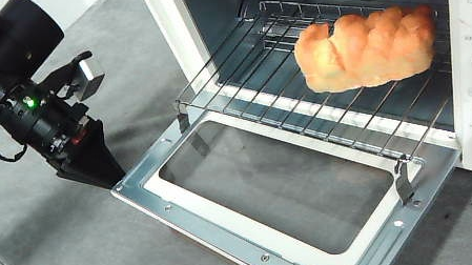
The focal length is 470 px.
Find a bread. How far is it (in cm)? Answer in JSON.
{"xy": [381, 48], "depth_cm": 35.4}
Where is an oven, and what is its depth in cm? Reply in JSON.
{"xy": [304, 185], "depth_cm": 46.3}
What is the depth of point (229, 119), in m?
0.542
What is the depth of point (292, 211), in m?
0.451
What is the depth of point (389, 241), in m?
0.351
